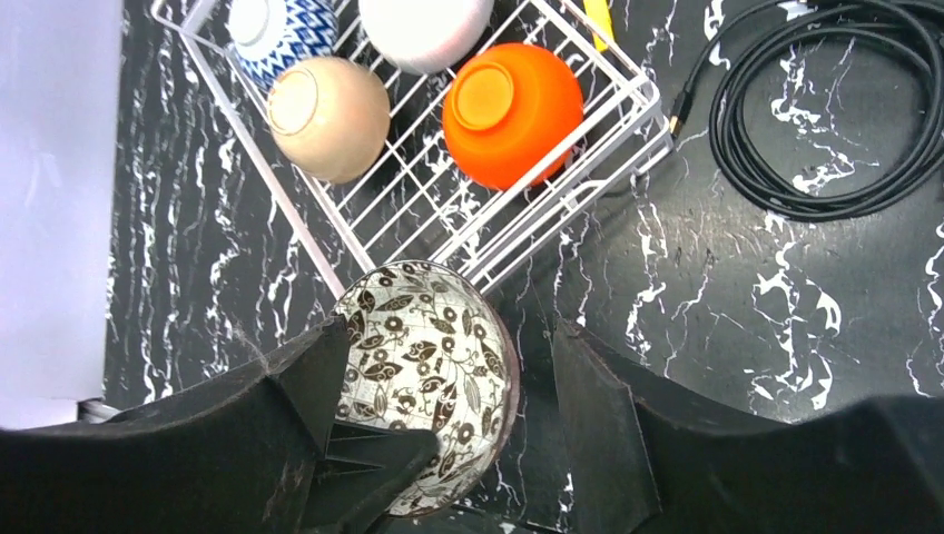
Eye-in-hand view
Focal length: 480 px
the blue-patterned bowl near (x=283, y=30) or the white bowl near (x=424, y=32) nearer camera - The white bowl
d(the white bowl near (x=424, y=32), the rack near (x=414, y=211)) - 16.4cm
the tan bowl near (x=328, y=100) width estimate - 10.5cm
depth at the rack - 47.7cm
